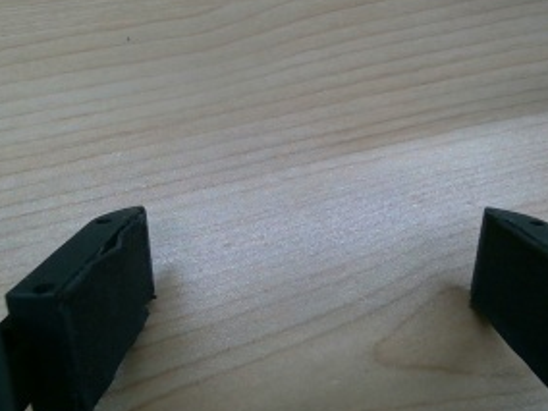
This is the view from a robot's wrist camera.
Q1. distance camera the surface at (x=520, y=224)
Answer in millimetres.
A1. 79

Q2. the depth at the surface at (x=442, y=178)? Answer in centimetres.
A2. 12.0

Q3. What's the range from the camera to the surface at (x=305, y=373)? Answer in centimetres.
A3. 9.5

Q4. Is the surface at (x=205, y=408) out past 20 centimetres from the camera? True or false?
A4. false

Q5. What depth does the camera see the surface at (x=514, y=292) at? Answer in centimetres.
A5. 7.8

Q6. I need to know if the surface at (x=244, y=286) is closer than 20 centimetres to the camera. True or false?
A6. true

